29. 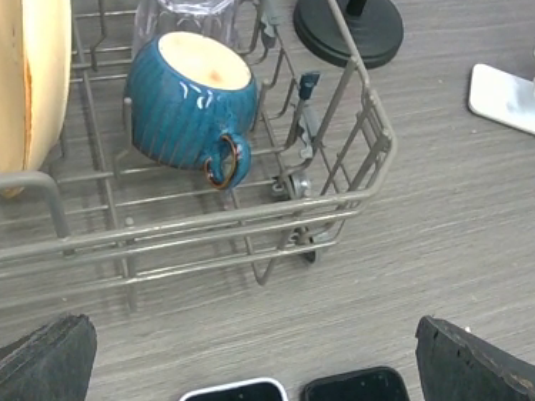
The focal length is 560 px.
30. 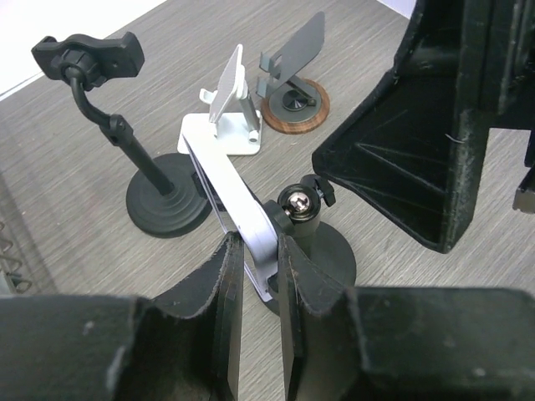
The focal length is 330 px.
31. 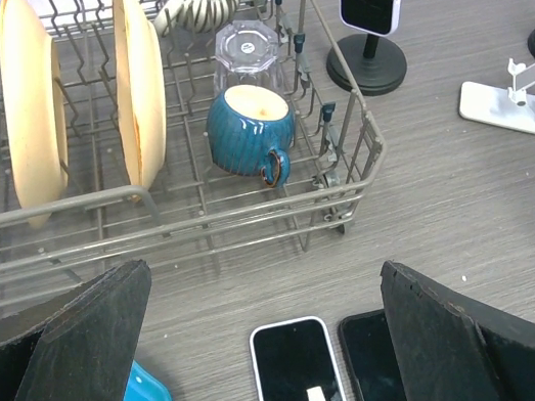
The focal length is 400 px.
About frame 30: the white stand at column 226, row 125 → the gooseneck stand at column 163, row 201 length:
13 cm
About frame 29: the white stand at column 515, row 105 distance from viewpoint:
56 cm
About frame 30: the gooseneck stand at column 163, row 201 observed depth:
39 cm
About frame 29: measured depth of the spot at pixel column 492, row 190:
51 cm
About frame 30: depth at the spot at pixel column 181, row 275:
37 cm
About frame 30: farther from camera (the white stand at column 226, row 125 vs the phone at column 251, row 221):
the white stand
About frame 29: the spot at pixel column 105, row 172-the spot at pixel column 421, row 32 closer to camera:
the spot at pixel column 105, row 172
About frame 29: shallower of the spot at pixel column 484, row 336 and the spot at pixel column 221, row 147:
the spot at pixel column 221, row 147
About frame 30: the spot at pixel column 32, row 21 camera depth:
50 cm
